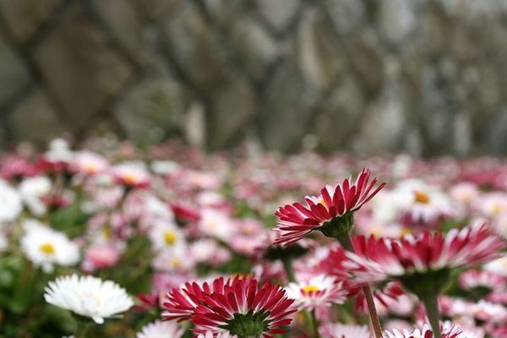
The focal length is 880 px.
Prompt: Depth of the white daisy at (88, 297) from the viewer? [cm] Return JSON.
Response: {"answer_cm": 33.3}

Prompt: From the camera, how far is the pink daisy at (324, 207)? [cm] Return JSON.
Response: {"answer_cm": 29.4}

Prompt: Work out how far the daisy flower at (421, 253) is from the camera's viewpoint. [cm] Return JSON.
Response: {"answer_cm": 24.5}

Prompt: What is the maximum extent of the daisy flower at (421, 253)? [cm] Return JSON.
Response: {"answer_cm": 4.6}

